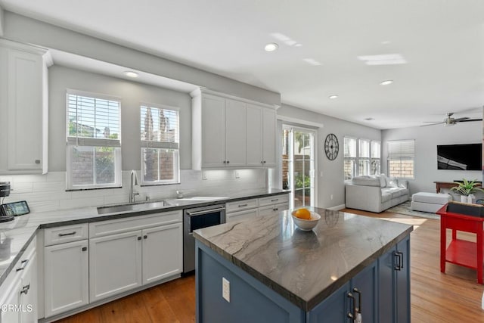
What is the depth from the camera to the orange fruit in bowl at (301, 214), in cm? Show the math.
Edges: (292, 213), (311, 215)
Physical size across the line of sight ≈ 13.6 cm
Size in pixels = √((311 - 292)² + (215 - 213)²) = 19 px
Focal length ≈ 230 px
Distance from the camera = focal length · physical size / size in pixels = 230 · 13.6 / 19 = 164.6 cm
